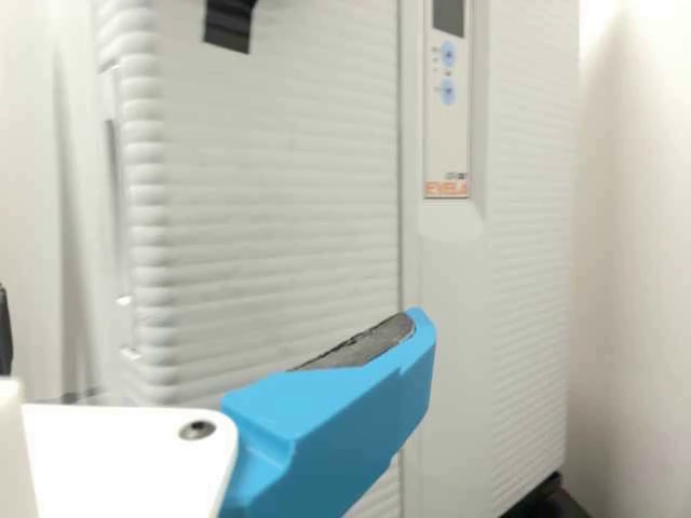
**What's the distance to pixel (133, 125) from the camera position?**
About 12.5 centimetres

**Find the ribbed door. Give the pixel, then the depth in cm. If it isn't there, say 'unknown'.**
(270, 204), 14.3 centimetres

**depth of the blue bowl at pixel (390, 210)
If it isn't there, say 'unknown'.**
unknown

